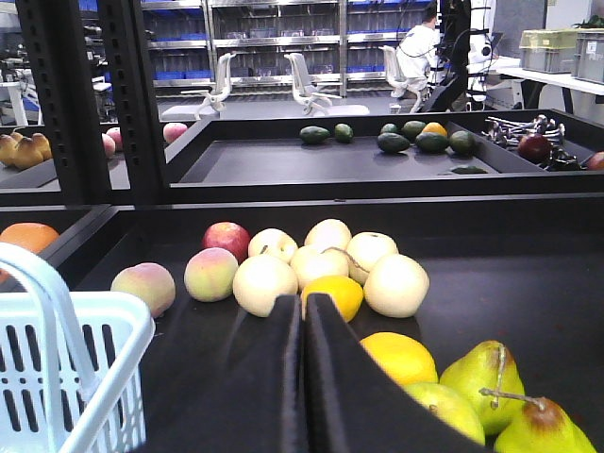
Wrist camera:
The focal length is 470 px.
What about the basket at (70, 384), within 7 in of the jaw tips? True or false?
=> false
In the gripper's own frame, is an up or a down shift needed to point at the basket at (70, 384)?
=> down
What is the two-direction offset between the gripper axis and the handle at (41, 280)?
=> left: 5.4 in and down: 2.1 in
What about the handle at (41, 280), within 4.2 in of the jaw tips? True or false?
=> false
